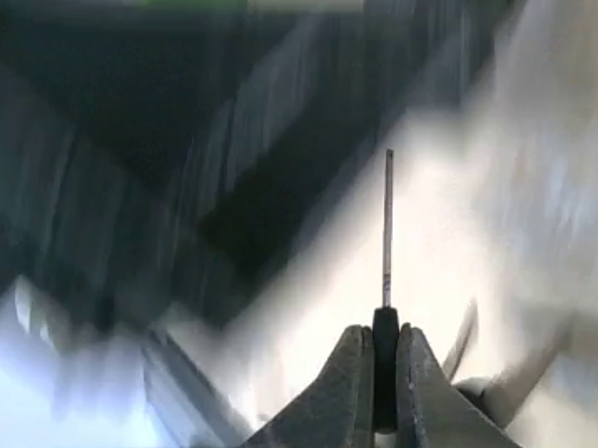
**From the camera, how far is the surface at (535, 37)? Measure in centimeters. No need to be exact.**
18 cm

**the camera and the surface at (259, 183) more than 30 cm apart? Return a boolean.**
false

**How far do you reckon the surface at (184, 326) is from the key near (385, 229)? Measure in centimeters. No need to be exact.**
15 cm

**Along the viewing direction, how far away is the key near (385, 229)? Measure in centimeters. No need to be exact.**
26 cm

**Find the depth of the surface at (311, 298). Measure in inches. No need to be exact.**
13 in

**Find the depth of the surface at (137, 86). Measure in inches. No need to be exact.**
4 in

